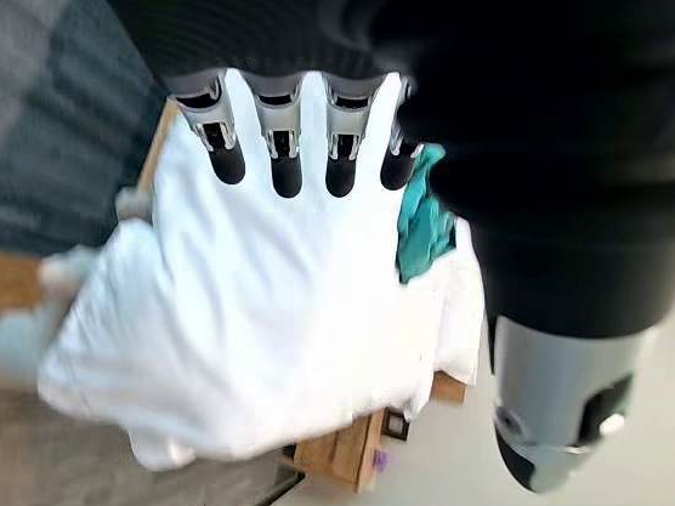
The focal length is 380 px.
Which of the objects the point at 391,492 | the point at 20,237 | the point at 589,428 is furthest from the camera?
the point at 391,492

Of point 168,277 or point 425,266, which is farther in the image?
point 425,266

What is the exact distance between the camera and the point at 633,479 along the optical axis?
116.1 centimetres

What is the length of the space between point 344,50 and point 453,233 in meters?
0.709

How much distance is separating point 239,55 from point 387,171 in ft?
0.349

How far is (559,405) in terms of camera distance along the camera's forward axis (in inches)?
2.56

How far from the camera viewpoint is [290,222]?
0.445 m

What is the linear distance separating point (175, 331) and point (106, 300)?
8.4 cm

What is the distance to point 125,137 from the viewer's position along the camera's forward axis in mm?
805

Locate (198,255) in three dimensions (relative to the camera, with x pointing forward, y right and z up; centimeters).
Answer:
(40.6, -14.8, -0.3)

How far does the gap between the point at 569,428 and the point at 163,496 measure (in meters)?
1.153

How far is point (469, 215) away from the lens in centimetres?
6.3

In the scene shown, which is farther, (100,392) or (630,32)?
(100,392)

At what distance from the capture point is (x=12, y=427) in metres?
0.625

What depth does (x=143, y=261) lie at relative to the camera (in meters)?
0.401

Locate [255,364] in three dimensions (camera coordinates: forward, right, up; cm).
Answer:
(40.4, -8.8, -12.1)

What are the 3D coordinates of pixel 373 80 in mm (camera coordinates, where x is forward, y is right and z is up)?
(105, 10, 46)

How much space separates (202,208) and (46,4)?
1.730ft

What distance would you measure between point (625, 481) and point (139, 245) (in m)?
1.546

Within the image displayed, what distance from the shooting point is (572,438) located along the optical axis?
67mm

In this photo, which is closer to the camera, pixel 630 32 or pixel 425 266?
pixel 630 32

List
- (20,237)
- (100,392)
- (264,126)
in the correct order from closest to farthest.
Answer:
(264,126) → (100,392) → (20,237)

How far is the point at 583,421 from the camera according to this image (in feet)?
0.214
